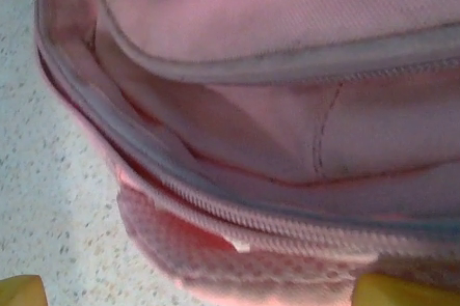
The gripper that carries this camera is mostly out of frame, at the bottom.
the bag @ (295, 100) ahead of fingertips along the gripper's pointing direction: 3 cm
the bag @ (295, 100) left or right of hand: right
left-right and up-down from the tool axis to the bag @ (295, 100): right by 3 cm, then up by 4 cm
